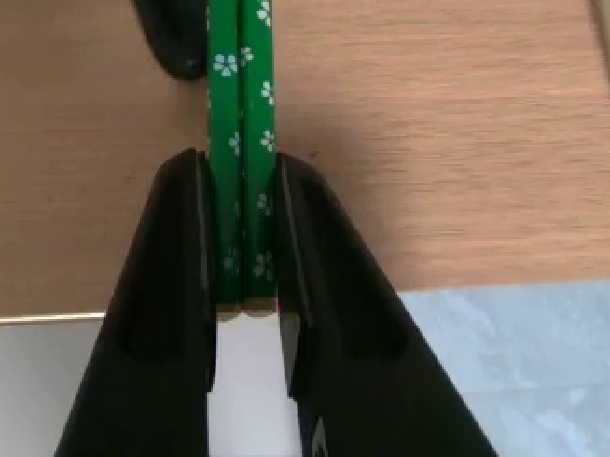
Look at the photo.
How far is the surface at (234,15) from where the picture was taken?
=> Around 135mm.
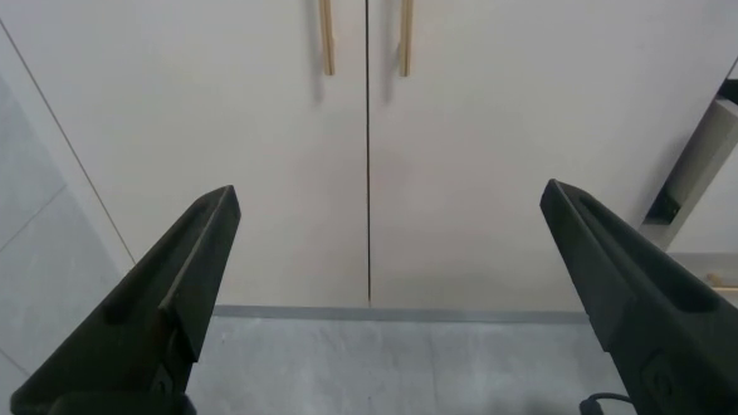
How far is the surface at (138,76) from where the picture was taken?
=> Around 456mm.
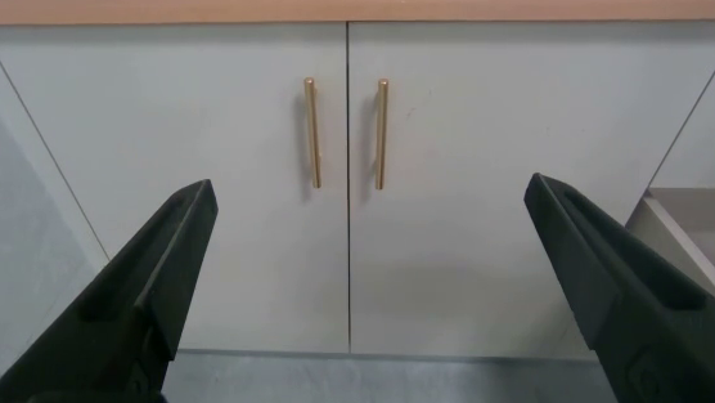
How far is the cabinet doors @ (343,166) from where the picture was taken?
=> Around 537mm.
